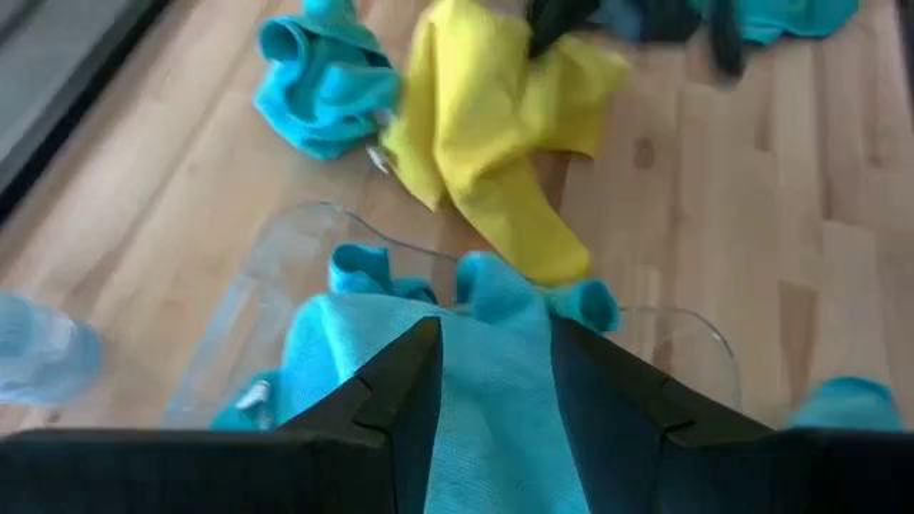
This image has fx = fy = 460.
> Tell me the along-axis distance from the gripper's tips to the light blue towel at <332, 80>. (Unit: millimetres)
256 mm.
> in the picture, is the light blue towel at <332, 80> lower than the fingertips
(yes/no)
No.
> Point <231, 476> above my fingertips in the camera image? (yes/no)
No.
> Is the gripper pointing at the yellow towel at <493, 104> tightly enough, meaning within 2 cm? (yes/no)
no
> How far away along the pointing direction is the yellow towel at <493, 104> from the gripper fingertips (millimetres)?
289 mm in the pointing direction.
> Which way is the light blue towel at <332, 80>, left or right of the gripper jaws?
Going by the photo, left.
